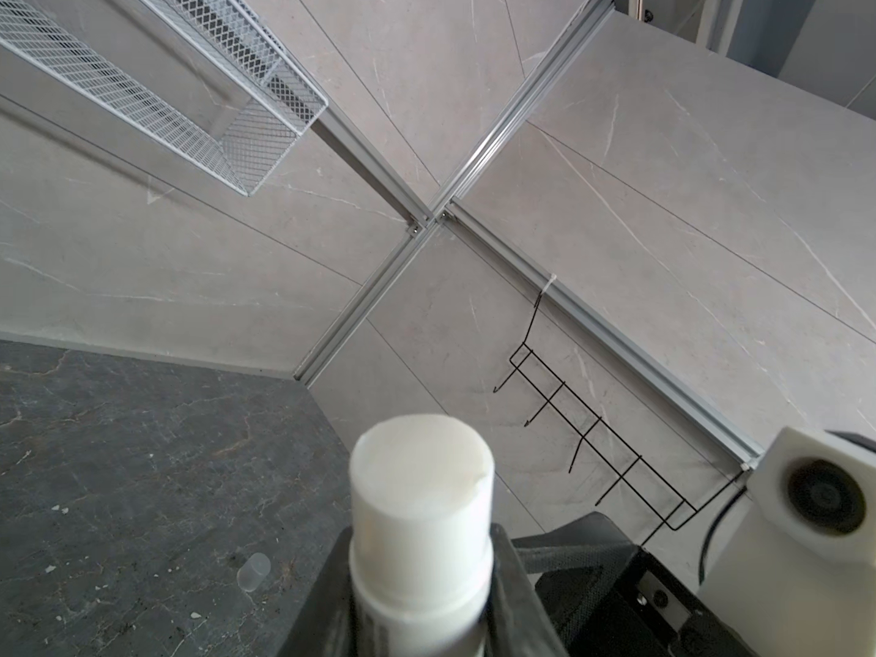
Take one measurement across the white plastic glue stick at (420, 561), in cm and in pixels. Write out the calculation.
True size ≈ 2.3 cm
Edges: (349, 561), (492, 562)
Size in the image = √((492 - 349)² + (562 - 561)²) = 143 px
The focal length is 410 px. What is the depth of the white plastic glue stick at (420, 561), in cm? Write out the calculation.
Distance = focal length × true size / size in the image = 410 × 2.3 / 143 = 6.6 cm
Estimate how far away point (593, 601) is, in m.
0.17
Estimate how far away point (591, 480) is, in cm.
65.8
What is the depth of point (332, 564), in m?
0.08
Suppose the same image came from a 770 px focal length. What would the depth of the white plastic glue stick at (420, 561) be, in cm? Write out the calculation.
Distance = focal length × true size / size in the image = 770 × 2.3 / 143 = 12.4 cm
